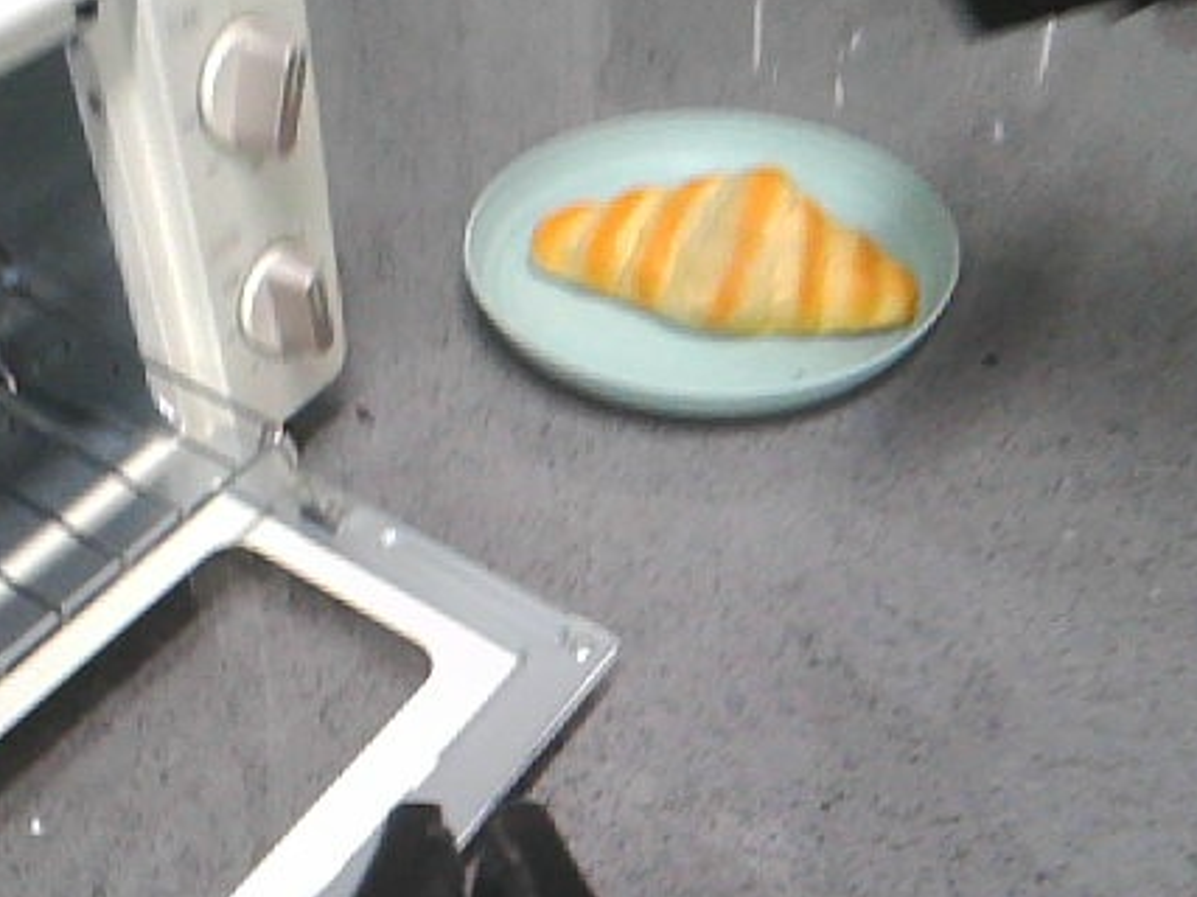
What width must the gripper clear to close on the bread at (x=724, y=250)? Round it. 7cm
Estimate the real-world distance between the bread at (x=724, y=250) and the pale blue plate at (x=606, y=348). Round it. 6cm
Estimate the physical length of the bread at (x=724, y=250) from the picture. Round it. 14cm
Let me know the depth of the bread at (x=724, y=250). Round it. 54cm
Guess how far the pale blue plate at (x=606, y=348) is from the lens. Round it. 55cm
